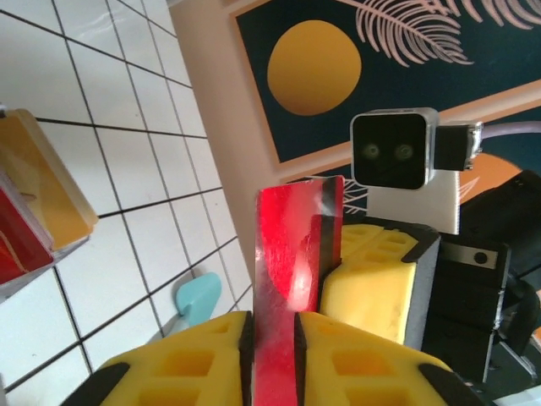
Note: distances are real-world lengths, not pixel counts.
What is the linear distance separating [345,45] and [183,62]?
0.311 meters

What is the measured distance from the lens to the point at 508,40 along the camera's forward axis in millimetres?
559

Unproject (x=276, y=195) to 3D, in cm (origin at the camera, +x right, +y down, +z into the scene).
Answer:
(0.2, -0.2, 9.1)

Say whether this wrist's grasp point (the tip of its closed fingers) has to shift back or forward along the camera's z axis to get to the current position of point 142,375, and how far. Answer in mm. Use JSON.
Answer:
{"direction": "back", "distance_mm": 35}

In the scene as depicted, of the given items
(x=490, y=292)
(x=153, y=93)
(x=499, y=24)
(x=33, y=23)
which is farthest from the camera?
(x=499, y=24)

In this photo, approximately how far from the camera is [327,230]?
0.117m

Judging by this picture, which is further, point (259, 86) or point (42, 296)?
point (259, 86)

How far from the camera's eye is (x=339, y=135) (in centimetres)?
65.3

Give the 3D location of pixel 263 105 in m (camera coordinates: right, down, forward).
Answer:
(-0.011, -0.203, 0.680)

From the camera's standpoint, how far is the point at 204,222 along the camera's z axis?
0.552m

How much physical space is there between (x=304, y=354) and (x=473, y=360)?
13.1 centimetres

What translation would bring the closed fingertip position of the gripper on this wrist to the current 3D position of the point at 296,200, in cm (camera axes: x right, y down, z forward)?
(0.7, -3.6, 0.5)

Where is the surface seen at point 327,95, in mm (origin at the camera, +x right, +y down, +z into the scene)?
(114, -213, 648)

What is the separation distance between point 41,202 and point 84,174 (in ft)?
0.430

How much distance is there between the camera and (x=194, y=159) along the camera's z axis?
57.9 centimetres

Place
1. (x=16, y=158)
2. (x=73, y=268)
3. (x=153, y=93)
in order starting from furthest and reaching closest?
1. (x=153, y=93)
2. (x=73, y=268)
3. (x=16, y=158)

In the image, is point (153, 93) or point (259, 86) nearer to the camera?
point (153, 93)

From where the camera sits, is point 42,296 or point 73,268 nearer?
point 42,296

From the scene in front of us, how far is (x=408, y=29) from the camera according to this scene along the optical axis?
0.597 metres

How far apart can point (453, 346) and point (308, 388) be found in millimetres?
132

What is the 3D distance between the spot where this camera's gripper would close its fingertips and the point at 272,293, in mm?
9

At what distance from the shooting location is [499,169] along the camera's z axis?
56.0cm

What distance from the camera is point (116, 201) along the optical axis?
0.372 metres

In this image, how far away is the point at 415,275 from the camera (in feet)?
0.418

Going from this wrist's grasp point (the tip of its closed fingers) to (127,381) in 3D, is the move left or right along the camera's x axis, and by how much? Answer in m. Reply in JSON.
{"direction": "left", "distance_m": 0.026}

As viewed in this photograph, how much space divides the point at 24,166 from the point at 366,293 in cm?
22.0

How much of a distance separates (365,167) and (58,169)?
0.197 meters
